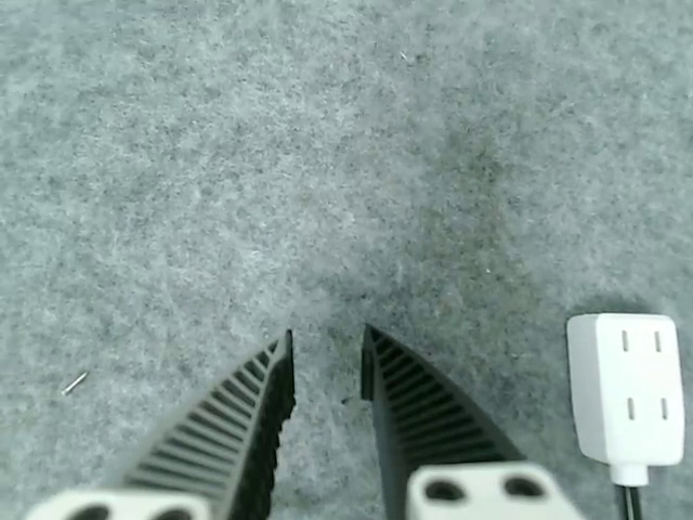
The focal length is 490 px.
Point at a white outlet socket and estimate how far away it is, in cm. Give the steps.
Pixel: (627, 384)
Endpoints: (619, 313), (635, 487)
Apparent span = √((635 − 619)² + (487 − 313)²) = 175 px
Actual span ≈ 5.1 cm
Distance = focal length × actual span ÷ apparent span = 490 × 5.1 ÷ 175 = 14.3 cm
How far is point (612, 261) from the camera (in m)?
0.153
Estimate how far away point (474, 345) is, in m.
0.150
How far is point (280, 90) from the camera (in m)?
0.151
